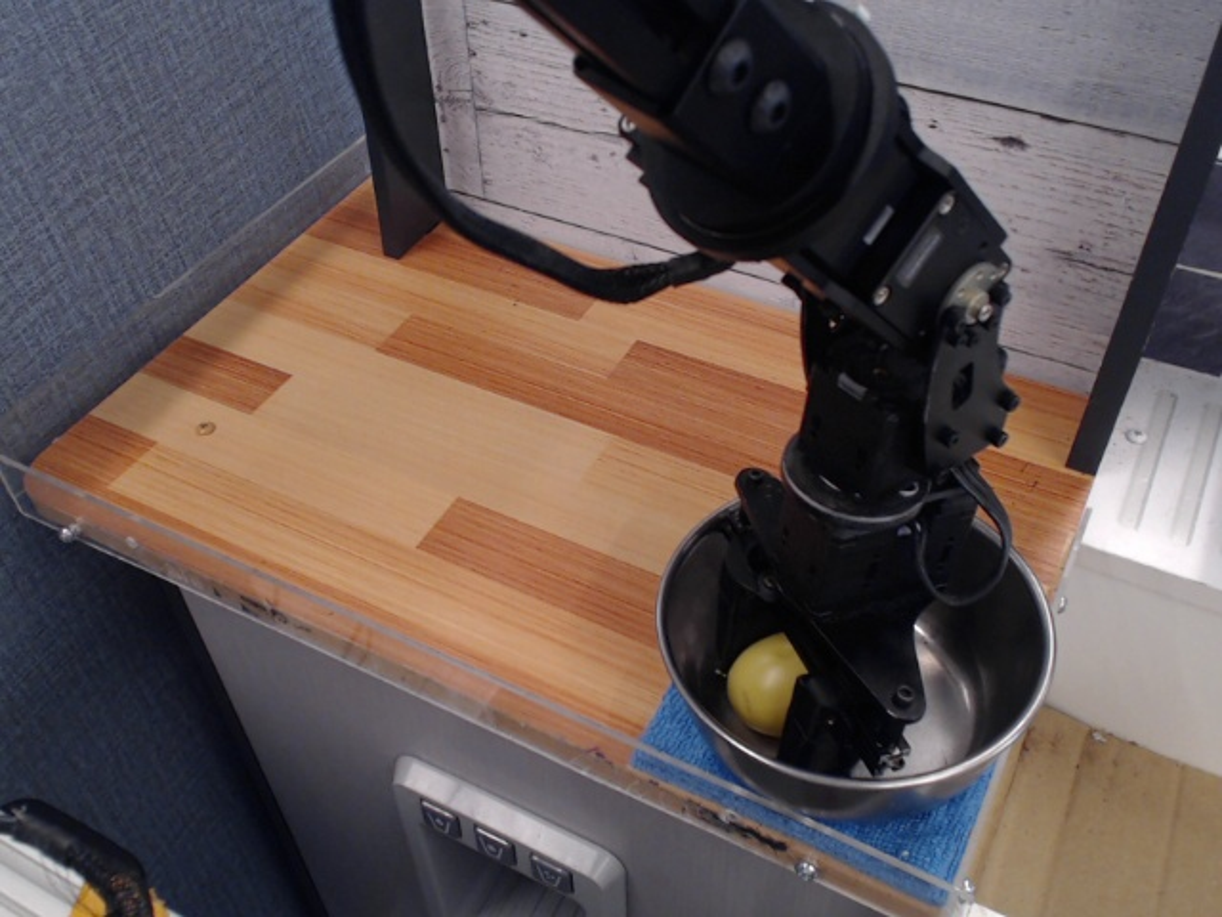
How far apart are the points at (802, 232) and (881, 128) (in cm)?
2.2
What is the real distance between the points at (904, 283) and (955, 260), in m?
0.016
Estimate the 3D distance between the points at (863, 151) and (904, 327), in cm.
6.3
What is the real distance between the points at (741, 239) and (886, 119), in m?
0.032
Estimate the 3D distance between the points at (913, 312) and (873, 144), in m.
0.061
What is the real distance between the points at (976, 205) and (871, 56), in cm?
5.6
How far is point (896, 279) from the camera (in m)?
0.241
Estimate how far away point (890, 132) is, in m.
0.201
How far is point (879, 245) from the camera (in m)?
0.242
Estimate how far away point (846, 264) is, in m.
0.236
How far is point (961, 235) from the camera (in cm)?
24.7
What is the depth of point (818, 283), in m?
0.236
